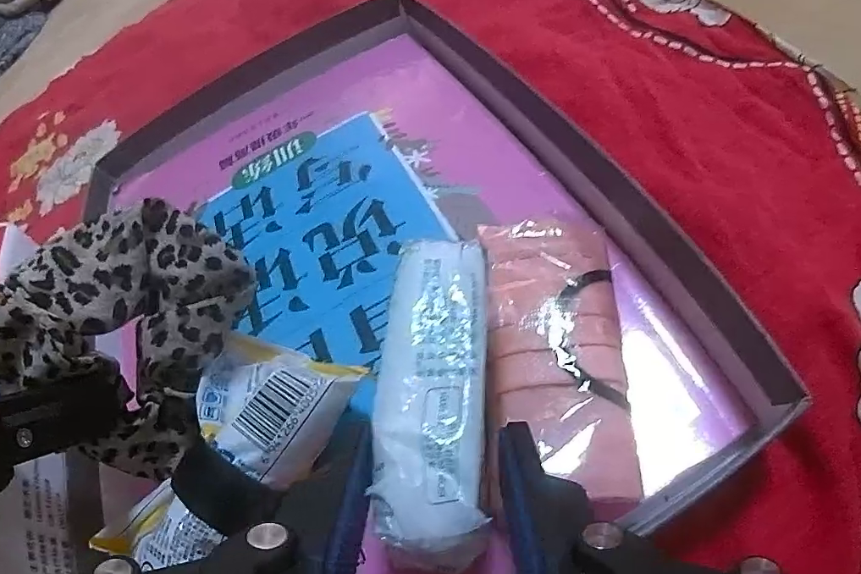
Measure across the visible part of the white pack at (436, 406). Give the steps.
Actual size ≈ 2.4 cm
Edge pixels: (374, 408), (484, 406)
Size in the image = sqrt((484 - 374)^2 + (408 - 406)^2) = 110 px
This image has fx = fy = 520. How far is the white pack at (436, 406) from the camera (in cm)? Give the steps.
Distance from the camera = focal length * actual size / size in the image = 520 * 2.4 / 110 = 11.3 cm
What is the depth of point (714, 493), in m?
0.130
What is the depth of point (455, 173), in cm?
21.8
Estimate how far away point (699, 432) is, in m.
0.138
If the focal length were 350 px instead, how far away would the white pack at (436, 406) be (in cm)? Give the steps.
Distance from the camera = focal length * actual size / size in the image = 350 * 2.4 / 110 = 7.6 cm
